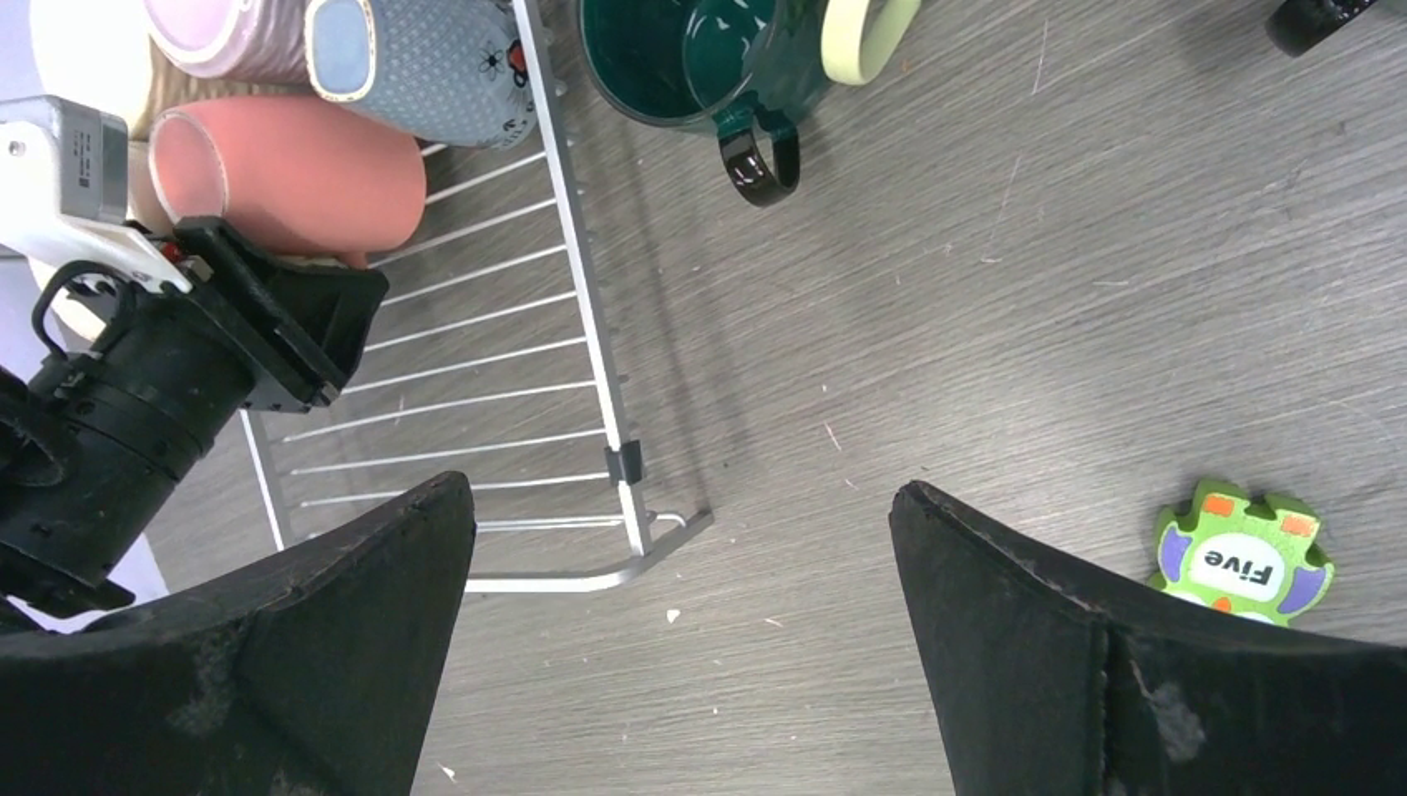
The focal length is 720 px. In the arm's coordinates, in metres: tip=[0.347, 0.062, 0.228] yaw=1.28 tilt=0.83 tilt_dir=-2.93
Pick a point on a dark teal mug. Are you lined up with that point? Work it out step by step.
Dark teal mug: pixel (705, 65)
Where the gripper would land if lowered vertically: (905, 374)
Error right in the picture ≈ -0.097 m
Error up in the picture ≈ 0.145 m
Picture right, in the arm's axes = (cos(yaw), sin(yaw)) = (cos(1.28), sin(1.28)) = (0.287, 0.958)
Picture up, in the arm's axes = (-sin(yaw), cos(yaw)) = (-0.958, 0.287)
Move = error right × picture right + error up × picture up = -0.097 × (0.287, 0.958) + 0.145 × (-0.958, 0.287) = (-0.167, -0.051) m
New position = tip + move = (0.347, 0.062) + (-0.167, -0.051) = (0.180, 0.011) m
Length of the move = √((-0.167)² + (-0.051)²) = 0.175 m
Lined up (within 0.02 m)? 0.175 ≥ 0.02, so no
